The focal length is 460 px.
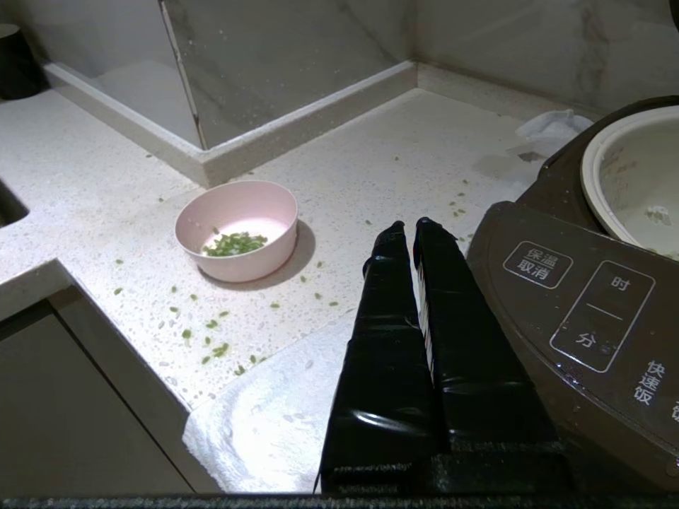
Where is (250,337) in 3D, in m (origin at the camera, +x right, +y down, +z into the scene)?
(-0.076, 0.072, 0.400)

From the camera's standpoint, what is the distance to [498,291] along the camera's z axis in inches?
6.43

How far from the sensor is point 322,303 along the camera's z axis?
16.62 inches

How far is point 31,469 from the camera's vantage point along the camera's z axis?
620 millimetres

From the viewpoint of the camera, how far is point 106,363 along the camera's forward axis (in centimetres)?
62.6

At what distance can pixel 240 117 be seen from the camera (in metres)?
0.577

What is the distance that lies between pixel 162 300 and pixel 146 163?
0.269 metres

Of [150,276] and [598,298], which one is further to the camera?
[150,276]

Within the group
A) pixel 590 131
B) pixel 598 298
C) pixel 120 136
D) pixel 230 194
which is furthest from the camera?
pixel 120 136

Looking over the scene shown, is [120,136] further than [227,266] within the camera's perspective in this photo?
Yes

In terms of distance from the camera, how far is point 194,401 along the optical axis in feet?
1.180

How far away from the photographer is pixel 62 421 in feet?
2.037

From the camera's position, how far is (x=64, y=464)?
25.76 inches

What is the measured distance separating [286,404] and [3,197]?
1.980ft

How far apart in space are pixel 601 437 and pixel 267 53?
0.556m

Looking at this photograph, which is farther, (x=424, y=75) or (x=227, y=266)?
(x=424, y=75)

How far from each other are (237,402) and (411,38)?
2.108ft

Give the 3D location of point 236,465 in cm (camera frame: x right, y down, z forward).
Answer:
(-6.9, 14.3, 31.3)

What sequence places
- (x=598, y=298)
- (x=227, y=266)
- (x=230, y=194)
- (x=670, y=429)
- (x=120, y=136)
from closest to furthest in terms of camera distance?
1. (x=670, y=429)
2. (x=598, y=298)
3. (x=227, y=266)
4. (x=230, y=194)
5. (x=120, y=136)

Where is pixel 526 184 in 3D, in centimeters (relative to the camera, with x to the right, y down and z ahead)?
(22.7, -8.4, 53.7)

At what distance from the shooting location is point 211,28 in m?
0.504

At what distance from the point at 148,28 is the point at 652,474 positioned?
22.22 inches
